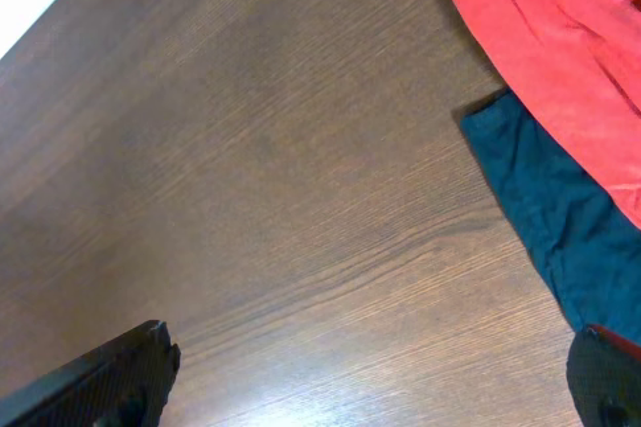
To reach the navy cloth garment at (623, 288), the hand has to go right.
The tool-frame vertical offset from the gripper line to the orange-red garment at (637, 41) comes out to 0.04 m up.
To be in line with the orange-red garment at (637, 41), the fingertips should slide 0.16 m right.
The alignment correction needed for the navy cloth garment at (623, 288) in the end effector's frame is 0.18 m right and 0.12 m down.
